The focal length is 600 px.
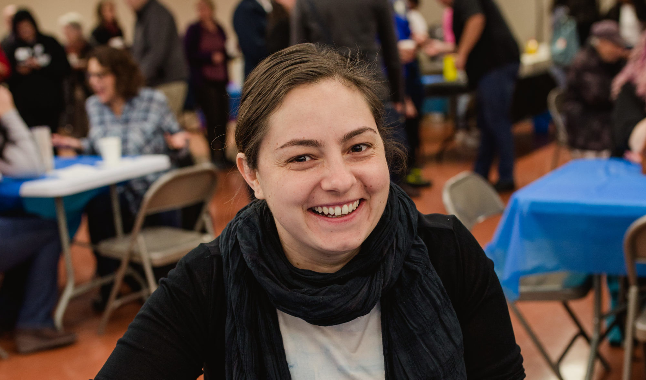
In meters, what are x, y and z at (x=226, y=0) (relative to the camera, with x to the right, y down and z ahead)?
(-1.80, -3.55, 11.29)

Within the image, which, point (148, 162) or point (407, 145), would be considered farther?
point (407, 145)

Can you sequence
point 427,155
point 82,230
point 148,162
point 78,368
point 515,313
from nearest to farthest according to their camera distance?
point 515,313 → point 78,368 → point 148,162 → point 82,230 → point 427,155

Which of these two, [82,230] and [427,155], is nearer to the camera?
[82,230]

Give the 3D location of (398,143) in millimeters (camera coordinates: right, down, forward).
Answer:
(167, -104, 1339)

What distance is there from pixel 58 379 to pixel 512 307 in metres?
1.89

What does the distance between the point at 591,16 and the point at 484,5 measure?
2.73 meters

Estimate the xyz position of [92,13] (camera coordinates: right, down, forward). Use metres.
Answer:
(-4.17, -3.20, 10.91)

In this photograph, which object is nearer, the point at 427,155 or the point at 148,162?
the point at 148,162

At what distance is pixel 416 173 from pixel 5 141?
332 cm

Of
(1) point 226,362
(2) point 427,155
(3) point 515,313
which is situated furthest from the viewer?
(2) point 427,155

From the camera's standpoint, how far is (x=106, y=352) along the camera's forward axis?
9.14ft

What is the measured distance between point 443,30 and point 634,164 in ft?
21.5

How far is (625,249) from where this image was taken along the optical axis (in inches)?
72.4

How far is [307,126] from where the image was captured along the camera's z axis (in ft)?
3.37

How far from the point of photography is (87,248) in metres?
4.34

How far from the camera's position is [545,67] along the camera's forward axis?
282 inches

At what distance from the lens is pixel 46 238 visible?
2969 mm

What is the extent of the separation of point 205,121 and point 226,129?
169cm

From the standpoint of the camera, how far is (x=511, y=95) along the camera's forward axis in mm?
4816

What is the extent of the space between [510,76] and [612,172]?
2.55m

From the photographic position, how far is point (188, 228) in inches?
138

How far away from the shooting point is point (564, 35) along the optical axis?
6.71m
